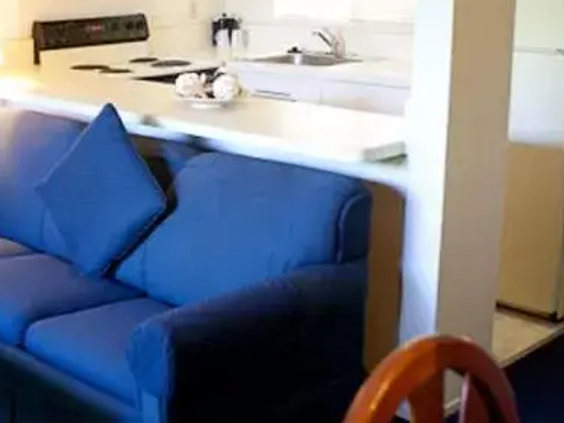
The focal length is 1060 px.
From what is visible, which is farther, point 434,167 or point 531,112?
point 531,112

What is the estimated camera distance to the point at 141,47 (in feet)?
18.8

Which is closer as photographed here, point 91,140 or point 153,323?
point 153,323

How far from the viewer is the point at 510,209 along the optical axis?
437cm

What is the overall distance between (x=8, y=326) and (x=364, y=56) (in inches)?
123

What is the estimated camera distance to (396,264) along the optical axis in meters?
3.40

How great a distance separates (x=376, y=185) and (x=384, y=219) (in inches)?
4.4

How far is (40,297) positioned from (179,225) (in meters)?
0.49

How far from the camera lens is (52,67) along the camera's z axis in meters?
5.10

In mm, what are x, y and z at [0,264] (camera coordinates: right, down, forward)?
(-948, 179, 3538)

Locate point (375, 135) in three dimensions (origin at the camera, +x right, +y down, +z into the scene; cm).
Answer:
(29, -24, 336)

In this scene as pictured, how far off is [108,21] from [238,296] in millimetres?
3104

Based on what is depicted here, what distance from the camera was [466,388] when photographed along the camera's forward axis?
1.15 metres

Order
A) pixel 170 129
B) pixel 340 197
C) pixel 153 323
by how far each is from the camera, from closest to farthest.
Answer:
pixel 153 323
pixel 340 197
pixel 170 129

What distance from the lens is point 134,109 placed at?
3789mm

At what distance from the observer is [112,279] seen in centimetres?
348

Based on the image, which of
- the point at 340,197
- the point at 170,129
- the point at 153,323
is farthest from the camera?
the point at 170,129

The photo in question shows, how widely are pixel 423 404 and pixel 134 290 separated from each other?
2450mm

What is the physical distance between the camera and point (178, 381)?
8.44 feet

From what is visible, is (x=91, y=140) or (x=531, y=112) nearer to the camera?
(x=91, y=140)

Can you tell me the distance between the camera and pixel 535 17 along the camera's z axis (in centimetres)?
410

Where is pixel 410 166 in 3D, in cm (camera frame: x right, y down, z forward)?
(39, -14, 326)

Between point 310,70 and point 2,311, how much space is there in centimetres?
246
